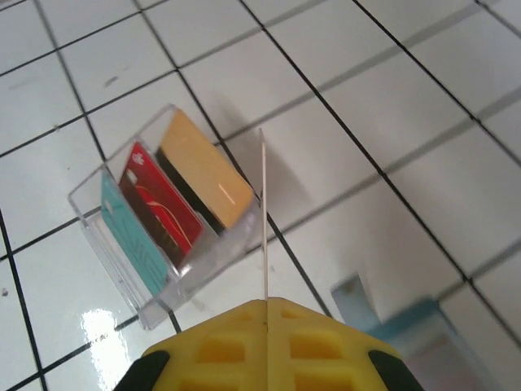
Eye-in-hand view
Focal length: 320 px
Viewing the camera frame through a mirror by mistake, on which side of the gripper would the teal card near (140, 248) seem to be, left or right? Format: JSON Answer: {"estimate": "right"}
Are both of these false from the camera's view: 'the teal card near (140, 248) is left of the gripper' and 'the gripper is right of the teal card near (140, 248)'? Format: JSON Answer: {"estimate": "no"}
